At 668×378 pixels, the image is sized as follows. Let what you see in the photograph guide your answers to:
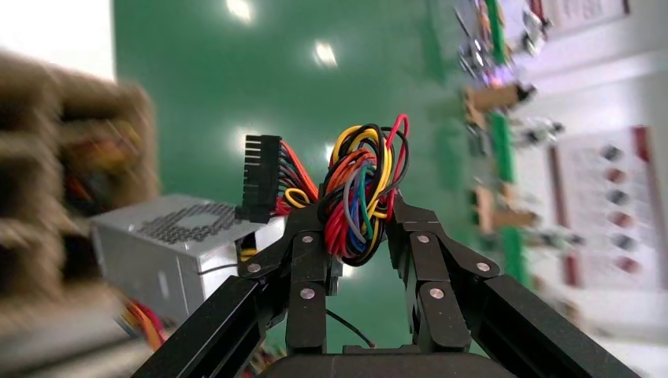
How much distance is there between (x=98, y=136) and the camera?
403 millimetres

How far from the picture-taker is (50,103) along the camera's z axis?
0.38 meters

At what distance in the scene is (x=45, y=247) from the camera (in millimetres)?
356

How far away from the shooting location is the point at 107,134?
40.6 centimetres

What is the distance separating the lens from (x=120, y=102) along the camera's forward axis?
45.2 cm

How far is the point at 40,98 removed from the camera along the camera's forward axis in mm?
382

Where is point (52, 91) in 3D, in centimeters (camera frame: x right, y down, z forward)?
(-31.9, -11.4, 38.2)

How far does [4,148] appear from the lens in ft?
1.16

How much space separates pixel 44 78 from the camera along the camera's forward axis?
14.89 inches

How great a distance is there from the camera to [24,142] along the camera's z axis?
0.36 meters
